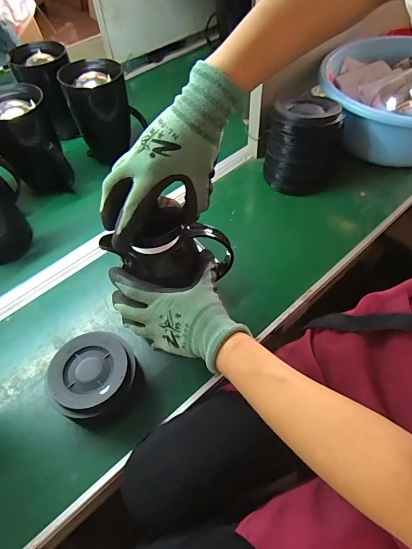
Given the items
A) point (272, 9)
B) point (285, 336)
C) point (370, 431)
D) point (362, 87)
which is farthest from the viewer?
point (362, 87)

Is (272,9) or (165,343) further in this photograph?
(165,343)

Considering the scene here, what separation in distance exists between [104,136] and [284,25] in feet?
2.110

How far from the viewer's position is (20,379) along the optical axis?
1.743ft

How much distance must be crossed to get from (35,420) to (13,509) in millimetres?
112

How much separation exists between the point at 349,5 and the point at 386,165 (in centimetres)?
51.4

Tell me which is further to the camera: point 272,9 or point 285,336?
point 285,336

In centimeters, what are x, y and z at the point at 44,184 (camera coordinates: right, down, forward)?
(-37.2, -20.2, 80.8)

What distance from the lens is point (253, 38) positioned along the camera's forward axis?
1.035 feet

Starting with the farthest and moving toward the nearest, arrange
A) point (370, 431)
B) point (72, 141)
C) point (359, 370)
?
point (72, 141), point (359, 370), point (370, 431)

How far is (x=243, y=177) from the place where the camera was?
2.540ft

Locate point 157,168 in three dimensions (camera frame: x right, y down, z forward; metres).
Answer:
(-0.046, -0.099, 0.336)

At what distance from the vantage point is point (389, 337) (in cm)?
41.3

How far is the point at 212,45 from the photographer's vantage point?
1244 millimetres

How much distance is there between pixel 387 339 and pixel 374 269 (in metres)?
0.393

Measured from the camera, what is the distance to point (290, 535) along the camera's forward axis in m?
0.356

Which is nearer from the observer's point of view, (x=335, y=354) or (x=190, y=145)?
(x=190, y=145)

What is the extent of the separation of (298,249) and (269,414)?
1.387 feet

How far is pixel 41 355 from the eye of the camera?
0.551 m

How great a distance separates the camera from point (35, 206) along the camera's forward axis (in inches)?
30.34

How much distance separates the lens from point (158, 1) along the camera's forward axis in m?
1.049

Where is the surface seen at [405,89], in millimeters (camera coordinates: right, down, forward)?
(399, -365, 711)

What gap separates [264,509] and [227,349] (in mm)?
213
